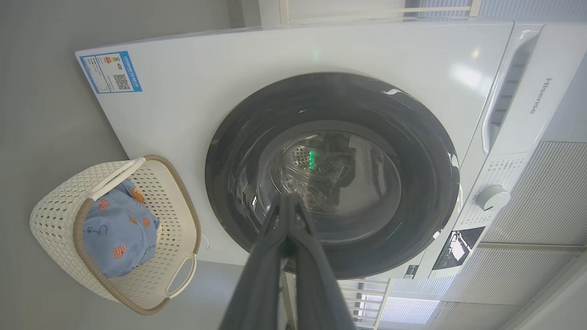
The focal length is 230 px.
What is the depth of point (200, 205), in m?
0.528
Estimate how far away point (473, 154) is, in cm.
36.4
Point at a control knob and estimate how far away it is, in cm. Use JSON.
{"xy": [493, 197], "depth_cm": 38.7}
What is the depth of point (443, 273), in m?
0.544
